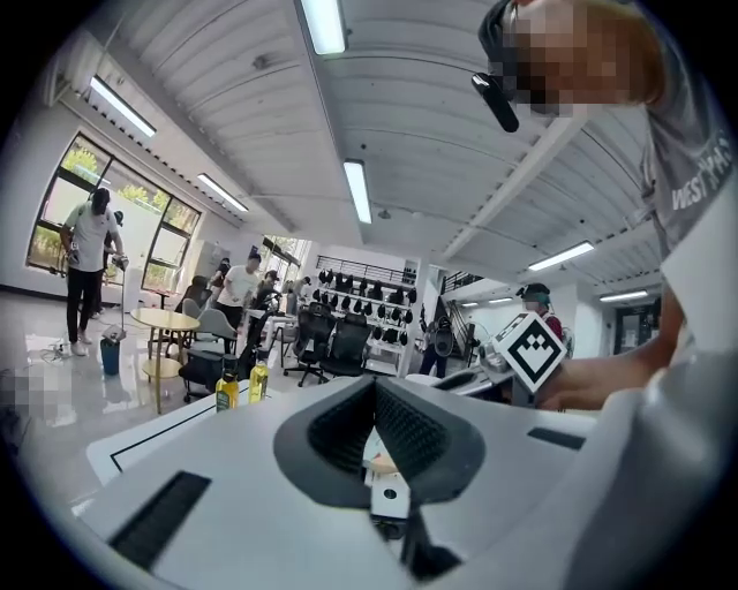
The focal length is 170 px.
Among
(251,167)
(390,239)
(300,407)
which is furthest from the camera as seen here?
(390,239)

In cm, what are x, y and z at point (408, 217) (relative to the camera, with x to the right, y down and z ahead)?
(63.3, -133.5, 280.8)

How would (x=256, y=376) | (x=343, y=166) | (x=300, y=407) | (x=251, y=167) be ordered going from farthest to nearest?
(x=251, y=167) > (x=343, y=166) > (x=256, y=376) > (x=300, y=407)

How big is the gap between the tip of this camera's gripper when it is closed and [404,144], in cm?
212.3

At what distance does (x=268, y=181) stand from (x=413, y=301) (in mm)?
3376

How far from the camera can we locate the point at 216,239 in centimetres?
343.7

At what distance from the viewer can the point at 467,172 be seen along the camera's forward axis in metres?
1.573

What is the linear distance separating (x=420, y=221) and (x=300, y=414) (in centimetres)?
320.6

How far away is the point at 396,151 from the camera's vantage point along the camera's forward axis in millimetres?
1570

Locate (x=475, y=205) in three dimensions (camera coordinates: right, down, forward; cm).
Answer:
(144.7, -124.8, 206.9)

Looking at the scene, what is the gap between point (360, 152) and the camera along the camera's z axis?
5.488 ft

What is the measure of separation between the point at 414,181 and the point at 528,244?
7.428ft

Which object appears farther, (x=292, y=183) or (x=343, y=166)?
(x=292, y=183)

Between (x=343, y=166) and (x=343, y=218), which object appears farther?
(x=343, y=218)

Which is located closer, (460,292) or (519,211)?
(519,211)

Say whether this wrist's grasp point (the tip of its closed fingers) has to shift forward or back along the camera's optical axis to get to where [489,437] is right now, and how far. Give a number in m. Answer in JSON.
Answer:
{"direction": "back", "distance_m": 0.049}

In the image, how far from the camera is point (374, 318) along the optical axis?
10.788ft

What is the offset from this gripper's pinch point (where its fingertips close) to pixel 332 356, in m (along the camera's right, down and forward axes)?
(-0.575, 0.845, 2.306)

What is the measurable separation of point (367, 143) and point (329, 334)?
2.338m

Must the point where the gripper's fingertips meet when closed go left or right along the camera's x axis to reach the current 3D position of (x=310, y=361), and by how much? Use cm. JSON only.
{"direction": "left", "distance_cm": 80.9}

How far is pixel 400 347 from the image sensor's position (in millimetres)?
3223

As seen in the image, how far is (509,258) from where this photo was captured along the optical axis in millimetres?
3152

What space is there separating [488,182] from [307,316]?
278.1cm

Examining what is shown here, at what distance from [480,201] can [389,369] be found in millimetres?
3312

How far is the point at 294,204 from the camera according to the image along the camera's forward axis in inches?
120.61

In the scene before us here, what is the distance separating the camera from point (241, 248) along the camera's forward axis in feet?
14.129

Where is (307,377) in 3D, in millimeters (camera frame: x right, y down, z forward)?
(-924, 1187, 2281)
